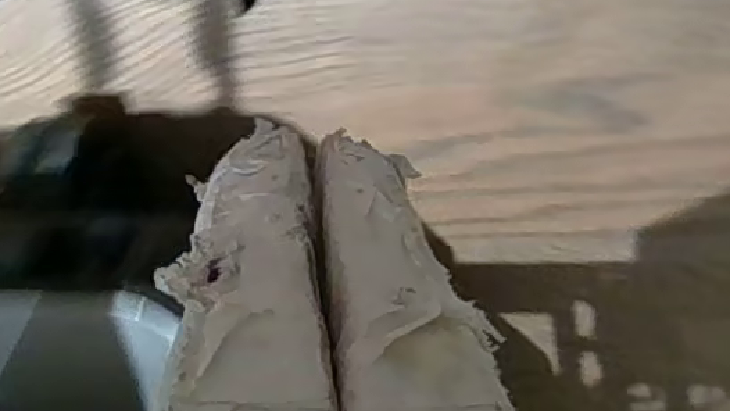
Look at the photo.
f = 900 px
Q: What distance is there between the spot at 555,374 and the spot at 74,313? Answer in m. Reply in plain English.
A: Roughly 0.45 meters in a straight line.
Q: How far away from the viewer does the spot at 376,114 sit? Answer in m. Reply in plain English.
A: Looks like 0.66 meters.
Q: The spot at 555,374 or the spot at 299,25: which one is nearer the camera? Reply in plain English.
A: I'd say the spot at 299,25.
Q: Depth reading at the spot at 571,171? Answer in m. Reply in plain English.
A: Around 0.67 meters.
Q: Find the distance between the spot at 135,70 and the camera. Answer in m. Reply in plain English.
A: Estimated at 0.66 meters.
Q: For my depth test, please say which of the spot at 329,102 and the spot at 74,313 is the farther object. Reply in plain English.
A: Looks like the spot at 329,102.
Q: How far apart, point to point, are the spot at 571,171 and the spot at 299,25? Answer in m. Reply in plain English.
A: I'd say 0.22 meters.
